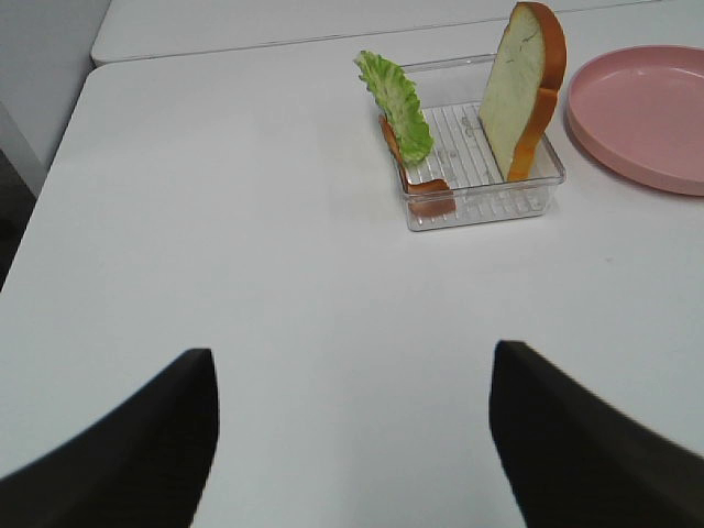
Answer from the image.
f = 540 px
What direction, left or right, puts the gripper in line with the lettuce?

right

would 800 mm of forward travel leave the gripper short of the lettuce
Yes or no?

No

